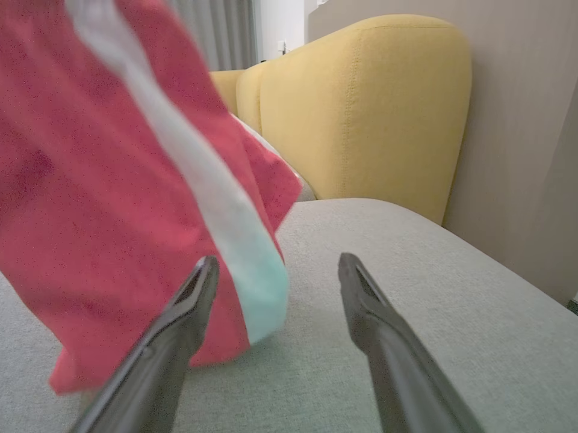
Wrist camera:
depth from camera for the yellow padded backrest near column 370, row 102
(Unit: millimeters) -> 620 millimeters
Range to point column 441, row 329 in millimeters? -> 247 millimeters
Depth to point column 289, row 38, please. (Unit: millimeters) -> 2066 millimeters
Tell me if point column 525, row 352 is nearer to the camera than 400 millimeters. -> Yes
